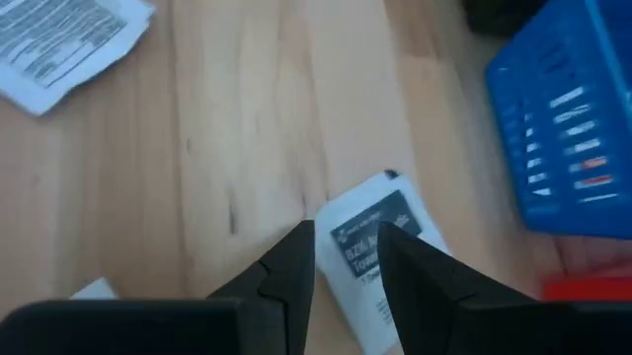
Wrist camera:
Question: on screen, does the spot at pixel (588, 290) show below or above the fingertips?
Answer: Below

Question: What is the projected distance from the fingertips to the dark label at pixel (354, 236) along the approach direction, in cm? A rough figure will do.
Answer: Around 1 cm

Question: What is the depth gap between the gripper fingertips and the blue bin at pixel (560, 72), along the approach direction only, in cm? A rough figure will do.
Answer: Around 4 cm

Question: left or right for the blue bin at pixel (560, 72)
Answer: Right

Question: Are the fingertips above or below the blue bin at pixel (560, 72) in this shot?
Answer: Below

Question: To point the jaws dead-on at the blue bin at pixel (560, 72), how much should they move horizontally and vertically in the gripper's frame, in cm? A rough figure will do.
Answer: Right: 9 cm, up: 5 cm

